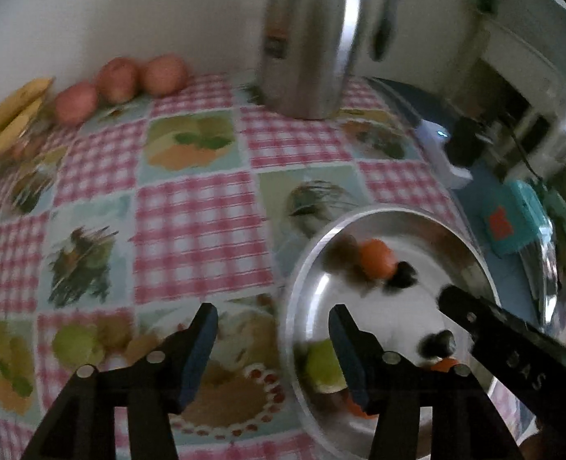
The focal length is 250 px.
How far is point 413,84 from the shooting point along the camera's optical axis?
0.459 m

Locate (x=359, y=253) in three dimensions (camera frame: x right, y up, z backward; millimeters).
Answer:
(67, -20, -216)

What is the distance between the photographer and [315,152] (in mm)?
280

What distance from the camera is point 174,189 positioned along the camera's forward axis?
0.760 ft

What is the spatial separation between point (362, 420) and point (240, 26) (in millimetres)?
520

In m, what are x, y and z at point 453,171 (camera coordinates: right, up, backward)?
(0.230, 0.081, -0.277)

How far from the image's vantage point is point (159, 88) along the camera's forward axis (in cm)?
29.4

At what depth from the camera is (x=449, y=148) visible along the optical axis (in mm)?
279

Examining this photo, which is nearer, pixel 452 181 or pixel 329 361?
pixel 329 361

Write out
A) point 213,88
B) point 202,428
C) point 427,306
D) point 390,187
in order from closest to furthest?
1. point 202,428
2. point 427,306
3. point 390,187
4. point 213,88

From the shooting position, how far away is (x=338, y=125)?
0.316 meters

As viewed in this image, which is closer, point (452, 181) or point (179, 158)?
point (179, 158)

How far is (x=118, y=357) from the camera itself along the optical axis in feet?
0.493

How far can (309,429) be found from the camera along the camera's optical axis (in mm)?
123

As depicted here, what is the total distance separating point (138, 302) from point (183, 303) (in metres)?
0.040

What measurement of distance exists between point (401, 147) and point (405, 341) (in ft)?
0.834

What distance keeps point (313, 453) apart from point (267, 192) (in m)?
0.236
